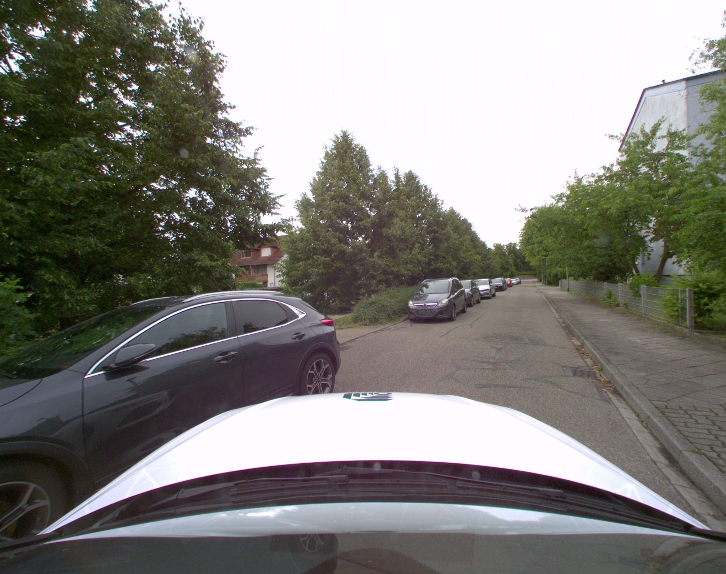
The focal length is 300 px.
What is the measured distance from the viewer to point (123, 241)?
715 centimetres

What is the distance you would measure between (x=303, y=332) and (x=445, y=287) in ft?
36.3

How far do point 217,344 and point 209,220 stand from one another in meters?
4.54

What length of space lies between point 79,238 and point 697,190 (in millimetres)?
16656

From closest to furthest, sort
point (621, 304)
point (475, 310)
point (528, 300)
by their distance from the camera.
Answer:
point (621, 304) < point (475, 310) < point (528, 300)

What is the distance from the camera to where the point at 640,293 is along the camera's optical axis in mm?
9392

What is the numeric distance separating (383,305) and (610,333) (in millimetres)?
7067

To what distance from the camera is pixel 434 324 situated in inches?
410

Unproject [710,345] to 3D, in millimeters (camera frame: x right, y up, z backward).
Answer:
(6379, -1058, -5507)

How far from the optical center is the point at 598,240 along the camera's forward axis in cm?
1422

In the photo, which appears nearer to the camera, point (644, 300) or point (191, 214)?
point (191, 214)

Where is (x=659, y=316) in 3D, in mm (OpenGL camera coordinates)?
(7107, -693, -7167)

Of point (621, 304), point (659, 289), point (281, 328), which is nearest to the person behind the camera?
point (281, 328)

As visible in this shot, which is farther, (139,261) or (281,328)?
(139,261)

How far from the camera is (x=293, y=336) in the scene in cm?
351

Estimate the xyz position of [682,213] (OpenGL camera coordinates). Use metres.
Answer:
(6.33, 1.45, -5.87)

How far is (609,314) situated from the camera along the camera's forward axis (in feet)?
34.0

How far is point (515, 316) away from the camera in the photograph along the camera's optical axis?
11.6 meters

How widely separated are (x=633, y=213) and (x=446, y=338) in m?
10.8

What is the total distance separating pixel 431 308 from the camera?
10.7 metres

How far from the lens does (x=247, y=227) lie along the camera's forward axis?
7702 mm

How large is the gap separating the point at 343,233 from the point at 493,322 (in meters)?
8.70

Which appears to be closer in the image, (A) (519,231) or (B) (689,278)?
(B) (689,278)
